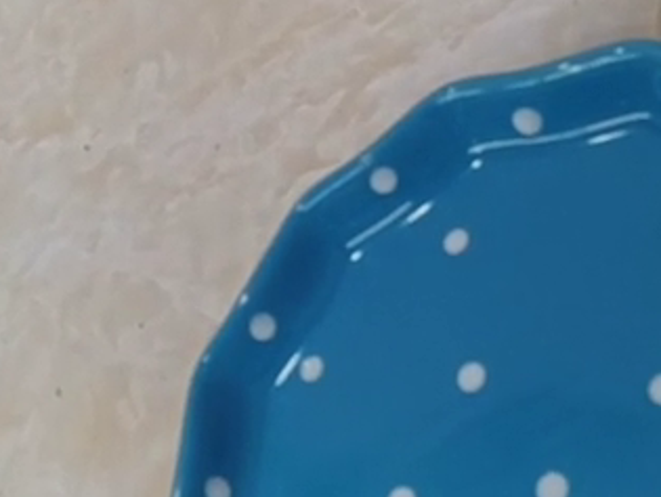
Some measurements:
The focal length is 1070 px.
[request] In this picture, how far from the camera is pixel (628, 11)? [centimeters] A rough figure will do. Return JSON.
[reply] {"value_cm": 33}
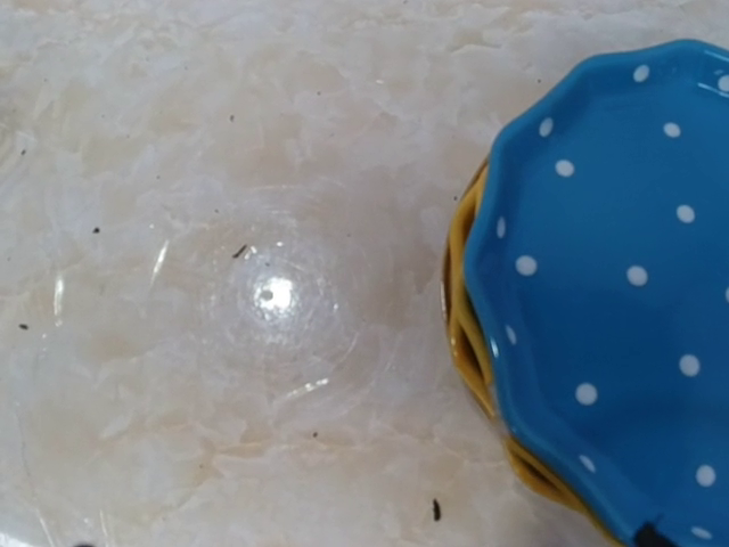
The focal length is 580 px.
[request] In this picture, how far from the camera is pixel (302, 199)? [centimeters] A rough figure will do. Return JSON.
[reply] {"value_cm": 27}
